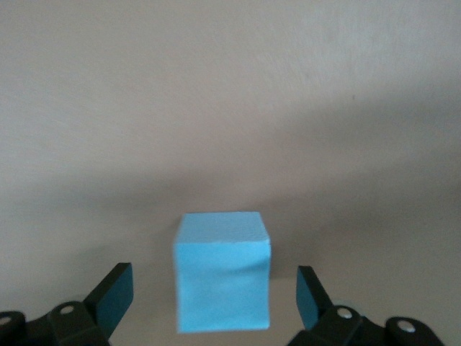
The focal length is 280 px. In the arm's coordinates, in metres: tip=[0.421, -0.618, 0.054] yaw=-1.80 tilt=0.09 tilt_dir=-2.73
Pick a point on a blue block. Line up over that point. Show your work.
Blue block: at (221, 282)
Going straight down, the gripper lands at: (215, 281)
Error right in the picture ≈ 0.004 m
Error up in the picture ≈ 0.005 m
Picture right, in the arm's axes = (cos(yaw), sin(yaw)) = (cos(-1.80), sin(-1.80)) = (-0.227, -0.974)
Picture up, in the arm's axes = (-sin(yaw), cos(yaw)) = (0.974, -0.227)
Move = error right × picture right + error up × picture up = 0.004 × (-0.227, -0.974) + 0.005 × (0.974, -0.227) = (0.004, -0.005) m
Goal = tip + move = (0.421, -0.618) + (0.004, -0.005) = (0.425, -0.623) m
Length of the move = √(0.004² + (-0.005)²) = 0.006 m
Lined up before the move (within 0.02 m)? 0.006 < 0.02, so yes
